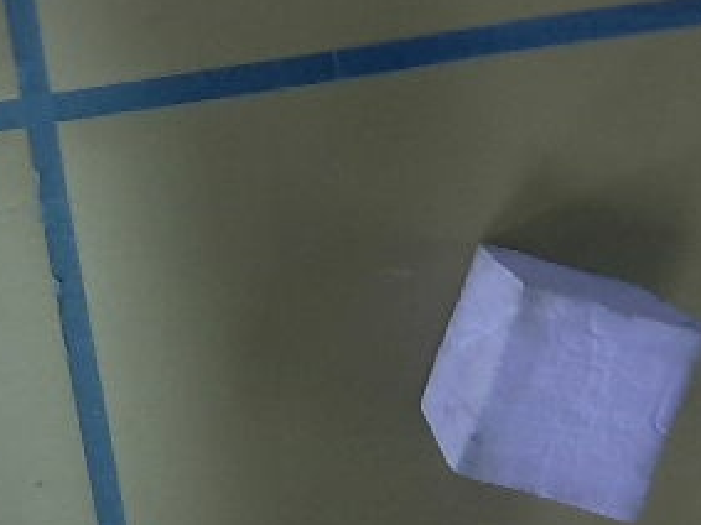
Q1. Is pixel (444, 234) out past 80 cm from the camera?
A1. no

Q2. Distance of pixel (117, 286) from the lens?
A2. ~38.0 cm

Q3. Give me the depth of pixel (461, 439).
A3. ~34.6 cm

